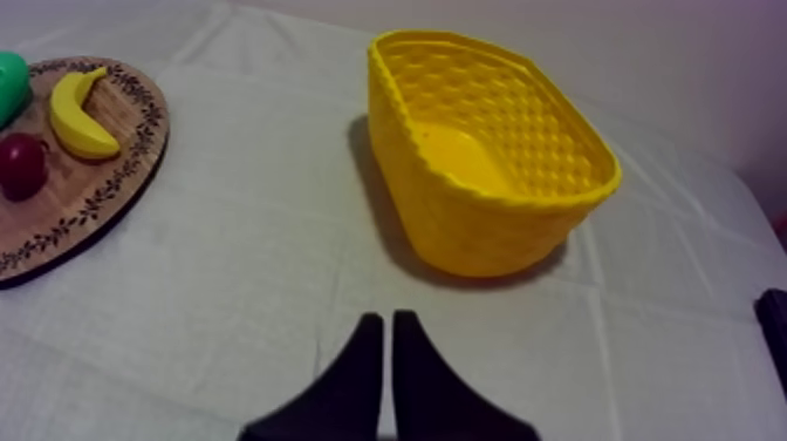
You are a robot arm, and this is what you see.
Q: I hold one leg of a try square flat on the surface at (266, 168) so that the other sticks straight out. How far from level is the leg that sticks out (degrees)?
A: 90°
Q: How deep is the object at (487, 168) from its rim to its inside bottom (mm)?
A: 101 mm
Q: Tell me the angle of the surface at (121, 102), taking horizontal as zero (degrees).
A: 9°
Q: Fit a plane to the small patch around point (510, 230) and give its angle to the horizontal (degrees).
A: 84°
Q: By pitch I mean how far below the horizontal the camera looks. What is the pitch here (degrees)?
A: 45°
